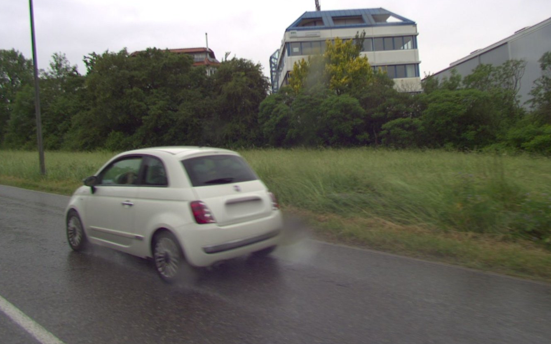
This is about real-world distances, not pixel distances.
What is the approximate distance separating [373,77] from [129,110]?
21180 mm

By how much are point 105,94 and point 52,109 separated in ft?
39.0

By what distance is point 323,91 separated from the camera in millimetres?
31316

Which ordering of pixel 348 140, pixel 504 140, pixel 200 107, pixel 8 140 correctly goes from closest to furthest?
pixel 504 140 → pixel 348 140 → pixel 200 107 → pixel 8 140

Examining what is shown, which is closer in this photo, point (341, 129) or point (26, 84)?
point (341, 129)

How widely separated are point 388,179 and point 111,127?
37.3 metres

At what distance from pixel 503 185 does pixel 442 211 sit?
42.5 inches

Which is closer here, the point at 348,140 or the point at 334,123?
the point at 334,123

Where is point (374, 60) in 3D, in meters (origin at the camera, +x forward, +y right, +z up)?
(46.12, 11.34, 12.41)

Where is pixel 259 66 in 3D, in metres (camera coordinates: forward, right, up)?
(41.88, -1.69, 10.65)

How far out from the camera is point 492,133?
2810 cm

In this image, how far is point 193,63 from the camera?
38.2 m

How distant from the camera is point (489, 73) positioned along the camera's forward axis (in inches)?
1238

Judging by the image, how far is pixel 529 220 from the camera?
539 cm

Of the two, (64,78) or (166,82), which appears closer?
(166,82)

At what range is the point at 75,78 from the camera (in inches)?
1767

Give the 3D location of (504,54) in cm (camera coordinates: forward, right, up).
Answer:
(4729, 2700, 1349)

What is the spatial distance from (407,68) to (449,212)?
44315 mm

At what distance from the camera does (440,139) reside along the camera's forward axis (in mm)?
29251

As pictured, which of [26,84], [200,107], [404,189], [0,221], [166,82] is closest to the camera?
[404,189]

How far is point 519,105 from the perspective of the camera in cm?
3090

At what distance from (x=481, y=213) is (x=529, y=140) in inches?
881

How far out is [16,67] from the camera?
58420 millimetres
